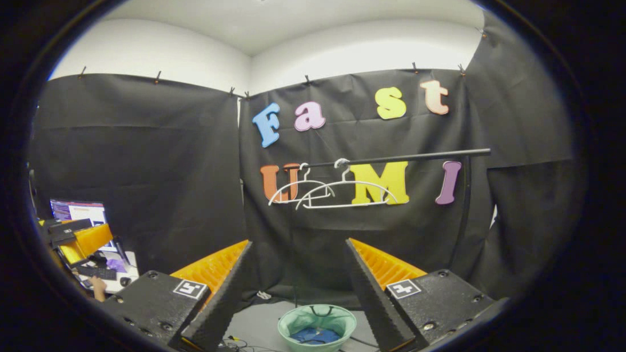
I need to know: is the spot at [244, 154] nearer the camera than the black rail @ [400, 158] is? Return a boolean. False
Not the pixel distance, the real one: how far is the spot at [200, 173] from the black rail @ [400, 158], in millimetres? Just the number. 1178
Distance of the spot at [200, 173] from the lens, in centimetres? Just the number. 107
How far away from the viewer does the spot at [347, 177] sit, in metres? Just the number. 1.12
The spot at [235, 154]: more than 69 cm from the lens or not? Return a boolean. True
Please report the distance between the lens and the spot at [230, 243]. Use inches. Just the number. 48
